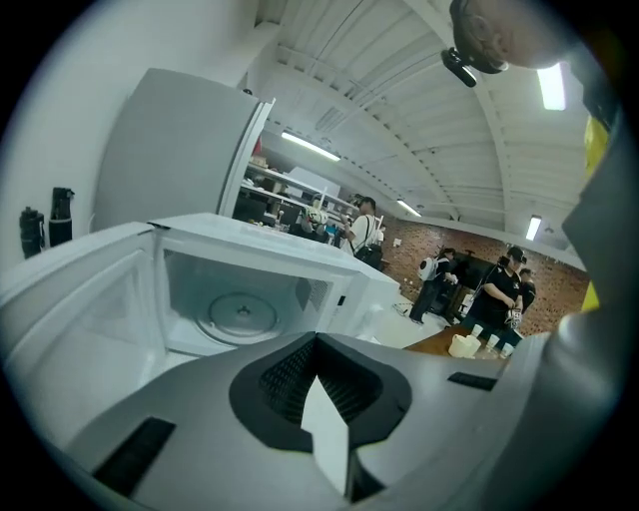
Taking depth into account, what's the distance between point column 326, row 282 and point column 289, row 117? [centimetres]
327.6 centimetres
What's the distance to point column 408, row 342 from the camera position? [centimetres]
197.7 centimetres
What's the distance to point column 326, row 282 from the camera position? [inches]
11.5 inches
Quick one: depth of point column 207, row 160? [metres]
0.390 metres
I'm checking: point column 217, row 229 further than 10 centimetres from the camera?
Yes
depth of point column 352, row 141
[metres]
2.431 metres
